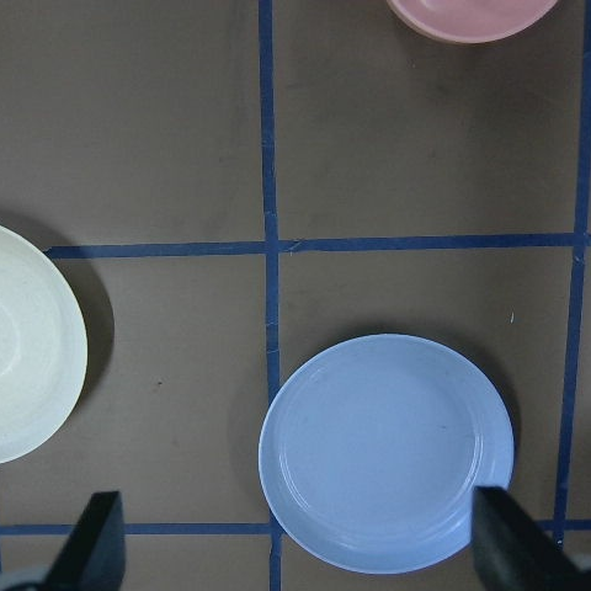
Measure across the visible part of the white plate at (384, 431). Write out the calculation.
Actual size ~ 20.1 cm
Edge pixels: (314, 553), (453, 351)
Size in the image = sqrt((453 - 314)**2 + (553 - 351)**2) = 245 px
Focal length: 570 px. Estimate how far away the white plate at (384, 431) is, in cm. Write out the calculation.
Depth = focal length * actual size / size in the image = 570 * 20.1 / 245 = 46.8 cm
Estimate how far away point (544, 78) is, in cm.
42.9
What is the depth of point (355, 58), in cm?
43.1
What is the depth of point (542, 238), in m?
0.45
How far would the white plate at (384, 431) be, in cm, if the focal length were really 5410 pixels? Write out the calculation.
Depth = focal length * actual size / size in the image = 5410 * 20.1 / 245 = 443.8 cm
